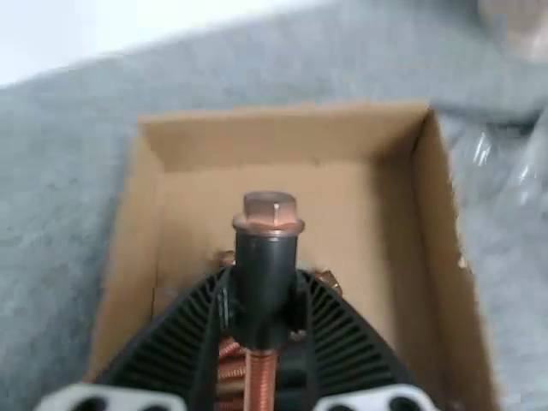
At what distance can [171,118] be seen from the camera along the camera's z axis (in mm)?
203

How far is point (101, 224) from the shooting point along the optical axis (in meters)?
0.24

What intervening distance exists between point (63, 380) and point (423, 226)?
8.20 inches

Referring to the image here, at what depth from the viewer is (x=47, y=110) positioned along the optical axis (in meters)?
0.29

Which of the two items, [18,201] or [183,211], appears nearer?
[183,211]

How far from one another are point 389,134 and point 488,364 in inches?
4.68

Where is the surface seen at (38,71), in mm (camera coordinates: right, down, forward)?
(-185, -101, 290)

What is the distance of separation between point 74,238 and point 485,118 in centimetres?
26.4

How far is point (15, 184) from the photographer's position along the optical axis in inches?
10.28

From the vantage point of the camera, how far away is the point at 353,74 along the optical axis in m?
0.27

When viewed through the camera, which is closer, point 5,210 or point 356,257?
point 356,257

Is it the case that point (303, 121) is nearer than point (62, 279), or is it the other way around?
point (303, 121)

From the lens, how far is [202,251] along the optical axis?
0.22 metres

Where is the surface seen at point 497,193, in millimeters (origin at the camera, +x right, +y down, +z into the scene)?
(120, -7, 218)

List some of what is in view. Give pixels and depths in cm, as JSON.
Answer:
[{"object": "black sleeve", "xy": [263, 274], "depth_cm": 11.4}, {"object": "open cardboard box", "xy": [377, 215], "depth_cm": 22.0}, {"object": "copper bolt", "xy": [270, 215], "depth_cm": 11.2}]

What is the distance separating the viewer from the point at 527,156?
0.22m

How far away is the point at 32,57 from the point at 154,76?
0.09 meters

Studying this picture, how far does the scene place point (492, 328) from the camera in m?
0.19
